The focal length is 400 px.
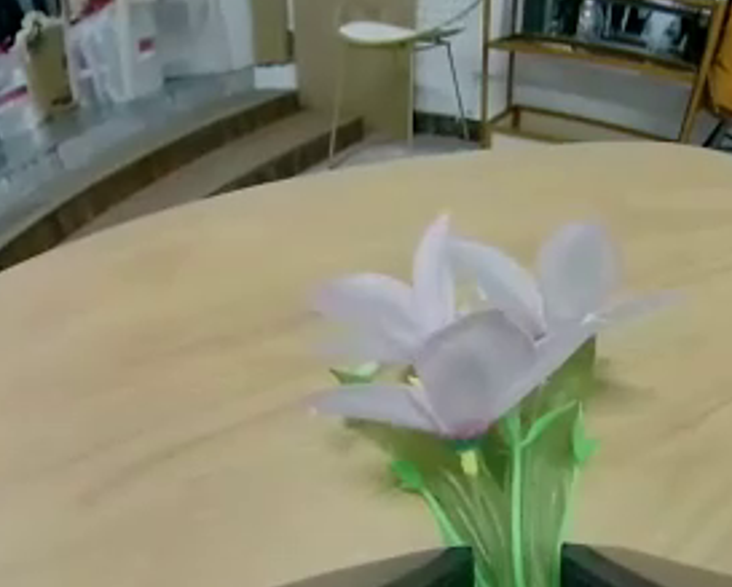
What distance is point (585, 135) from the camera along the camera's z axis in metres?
1.32

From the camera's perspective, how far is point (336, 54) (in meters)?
1.71

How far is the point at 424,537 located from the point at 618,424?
0.08 m

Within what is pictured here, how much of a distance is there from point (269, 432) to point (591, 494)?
0.11 metres

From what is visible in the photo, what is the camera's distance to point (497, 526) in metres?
0.10

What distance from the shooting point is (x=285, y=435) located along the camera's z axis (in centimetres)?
14.1

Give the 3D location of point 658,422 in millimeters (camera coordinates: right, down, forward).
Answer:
(102, 45, 113)

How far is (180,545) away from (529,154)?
342 millimetres

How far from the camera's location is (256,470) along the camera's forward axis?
13.3 centimetres

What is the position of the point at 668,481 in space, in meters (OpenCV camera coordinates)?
(0.095, 0.061, 0.096)

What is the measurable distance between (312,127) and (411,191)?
4.998 ft

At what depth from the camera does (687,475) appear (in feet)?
0.31

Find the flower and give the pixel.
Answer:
(467, 368)

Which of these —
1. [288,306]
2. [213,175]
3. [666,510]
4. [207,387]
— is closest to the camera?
[666,510]

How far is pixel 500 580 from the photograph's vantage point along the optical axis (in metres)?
0.09

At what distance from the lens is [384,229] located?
0.24m

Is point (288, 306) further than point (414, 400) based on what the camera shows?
Yes
